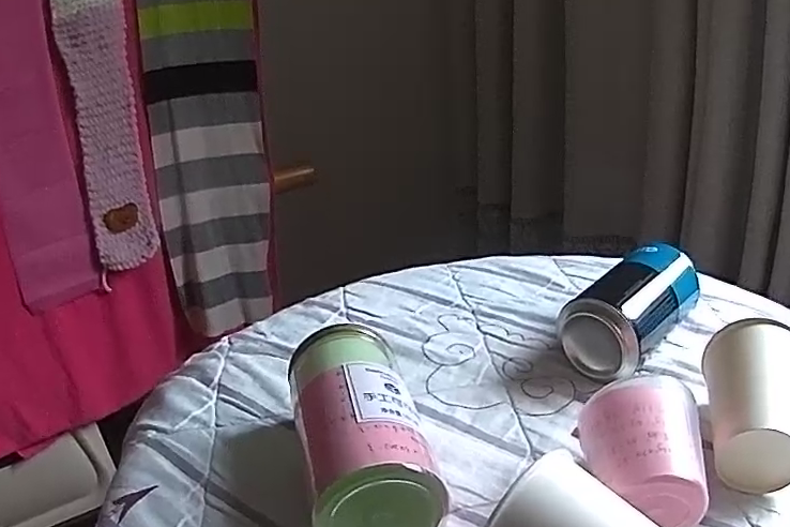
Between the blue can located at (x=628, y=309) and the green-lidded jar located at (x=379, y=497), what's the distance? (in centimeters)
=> I'd say 21.4 cm.
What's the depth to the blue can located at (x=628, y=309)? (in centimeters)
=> 41.6 cm or so.
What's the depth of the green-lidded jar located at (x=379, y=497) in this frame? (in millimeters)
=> 295 mm from the camera.
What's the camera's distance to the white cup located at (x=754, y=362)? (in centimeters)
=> Looks like 35.3 cm.
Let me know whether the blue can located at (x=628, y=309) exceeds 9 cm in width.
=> No.
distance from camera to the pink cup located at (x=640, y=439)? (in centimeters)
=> That's 31.4 cm.
